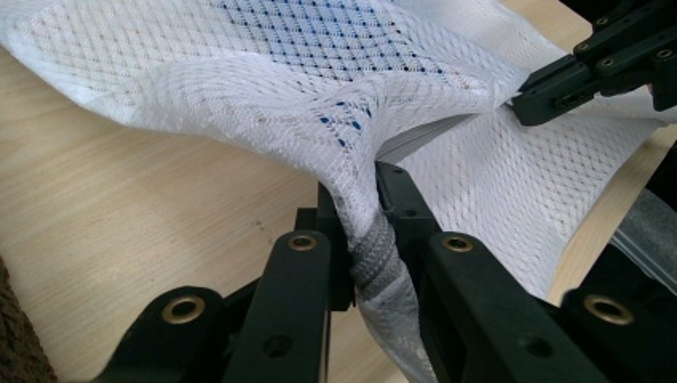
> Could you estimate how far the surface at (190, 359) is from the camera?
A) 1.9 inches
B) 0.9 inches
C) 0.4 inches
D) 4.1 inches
A) 1.9 inches
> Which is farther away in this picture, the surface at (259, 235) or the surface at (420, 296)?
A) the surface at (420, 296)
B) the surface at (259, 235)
B) the surface at (259, 235)
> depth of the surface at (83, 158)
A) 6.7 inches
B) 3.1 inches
A) 6.7 inches
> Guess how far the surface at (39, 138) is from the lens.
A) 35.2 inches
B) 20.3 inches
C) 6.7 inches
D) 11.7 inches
C) 6.7 inches
